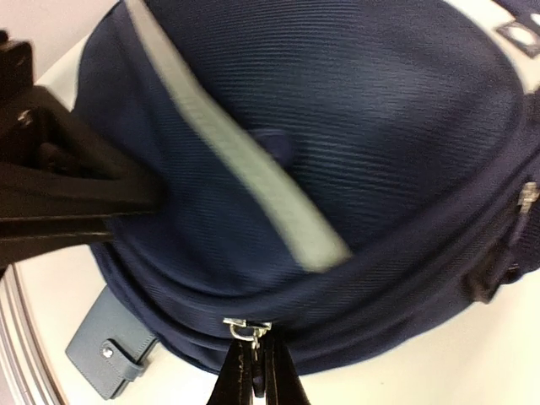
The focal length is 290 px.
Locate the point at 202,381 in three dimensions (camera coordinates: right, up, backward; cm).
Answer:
(-5.4, -15.7, -22.0)

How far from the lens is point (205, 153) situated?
9.2cm

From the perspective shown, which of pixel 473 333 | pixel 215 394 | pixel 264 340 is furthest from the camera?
pixel 473 333

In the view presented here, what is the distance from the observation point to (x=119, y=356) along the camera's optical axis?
0.223m

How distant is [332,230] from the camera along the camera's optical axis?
7.8cm

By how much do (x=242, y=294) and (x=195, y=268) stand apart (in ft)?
0.057

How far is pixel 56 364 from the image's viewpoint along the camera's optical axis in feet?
0.811

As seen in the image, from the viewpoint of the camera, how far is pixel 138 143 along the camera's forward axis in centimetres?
10.8

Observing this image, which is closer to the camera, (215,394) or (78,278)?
(215,394)

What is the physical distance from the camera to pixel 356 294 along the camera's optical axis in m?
0.082

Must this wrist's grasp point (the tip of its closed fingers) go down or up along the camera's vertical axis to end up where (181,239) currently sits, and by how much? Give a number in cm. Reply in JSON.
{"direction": "up", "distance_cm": 3.9}

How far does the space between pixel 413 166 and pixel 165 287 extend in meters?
0.085

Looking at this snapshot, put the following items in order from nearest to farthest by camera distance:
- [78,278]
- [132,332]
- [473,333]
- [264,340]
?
1. [264,340]
2. [473,333]
3. [132,332]
4. [78,278]

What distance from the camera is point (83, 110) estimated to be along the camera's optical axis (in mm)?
118

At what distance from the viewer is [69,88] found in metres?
0.405

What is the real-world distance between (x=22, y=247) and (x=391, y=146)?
0.420 ft

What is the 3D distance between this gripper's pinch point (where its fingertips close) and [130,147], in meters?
0.095

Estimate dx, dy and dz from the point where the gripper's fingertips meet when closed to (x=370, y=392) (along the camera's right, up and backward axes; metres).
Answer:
(0.085, -0.104, -0.098)

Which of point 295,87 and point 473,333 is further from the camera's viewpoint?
point 473,333

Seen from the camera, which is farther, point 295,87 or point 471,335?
point 471,335

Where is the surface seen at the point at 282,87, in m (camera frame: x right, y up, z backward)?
(0.006, 0.036, -0.086)

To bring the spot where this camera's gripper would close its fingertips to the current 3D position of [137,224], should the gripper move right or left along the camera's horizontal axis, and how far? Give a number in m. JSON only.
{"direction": "left", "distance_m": 0.046}

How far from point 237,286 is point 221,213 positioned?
0.076 feet

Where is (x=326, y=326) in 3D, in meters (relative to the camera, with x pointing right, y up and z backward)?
(0.020, -0.038, -0.084)

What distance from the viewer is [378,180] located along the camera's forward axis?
76 millimetres

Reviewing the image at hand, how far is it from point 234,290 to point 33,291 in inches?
14.41
